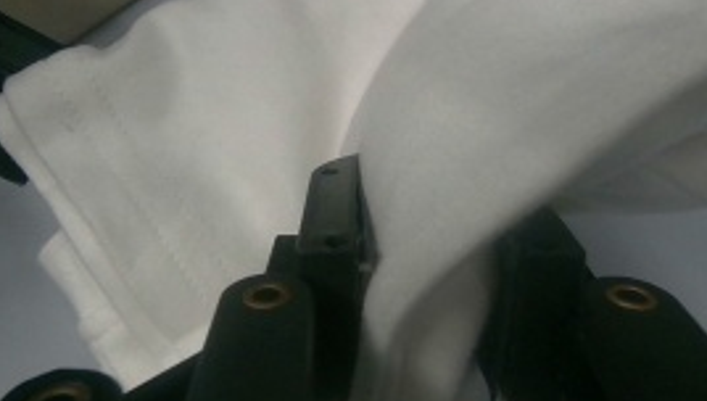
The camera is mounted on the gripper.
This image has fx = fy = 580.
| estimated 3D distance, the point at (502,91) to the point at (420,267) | 1.1 inches |
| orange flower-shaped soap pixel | Orange flower-shaped soap not visible |
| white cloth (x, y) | (615,30) |
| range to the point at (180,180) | 3.6 inches |
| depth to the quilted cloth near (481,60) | No quilted cloth in view |
